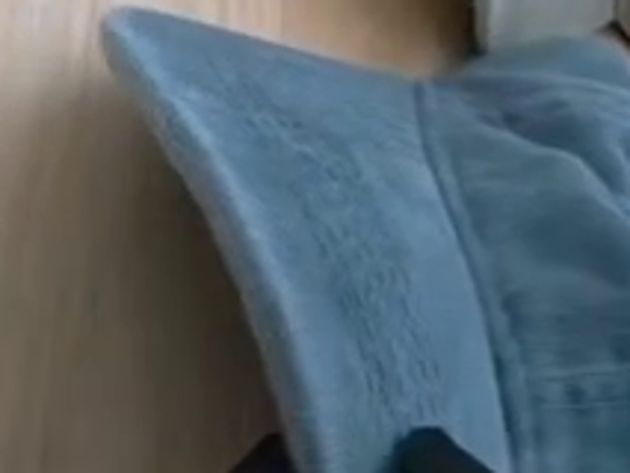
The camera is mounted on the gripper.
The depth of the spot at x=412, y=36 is 24.2 cm.
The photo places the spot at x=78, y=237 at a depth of 15.0 cm.
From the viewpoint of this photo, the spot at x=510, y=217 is 15.5 cm away.
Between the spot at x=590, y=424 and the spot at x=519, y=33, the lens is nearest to the spot at x=590, y=424.
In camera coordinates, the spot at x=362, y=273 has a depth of 11.9 cm.
